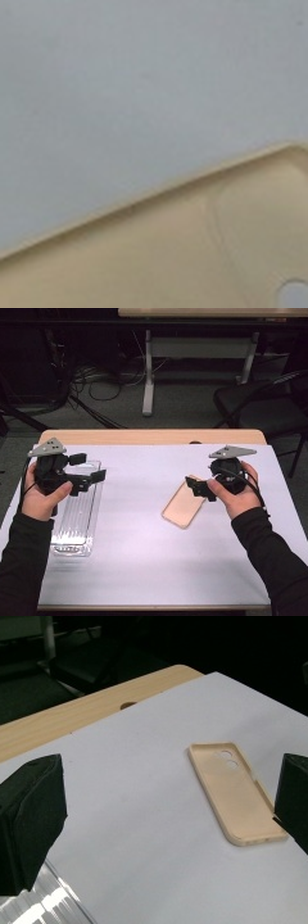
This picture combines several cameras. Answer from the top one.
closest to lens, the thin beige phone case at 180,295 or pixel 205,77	thin beige phone case at 180,295
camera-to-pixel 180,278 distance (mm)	250
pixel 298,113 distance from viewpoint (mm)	291
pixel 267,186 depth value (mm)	272
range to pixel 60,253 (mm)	256
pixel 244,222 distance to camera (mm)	263
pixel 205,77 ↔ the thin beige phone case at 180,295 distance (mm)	111
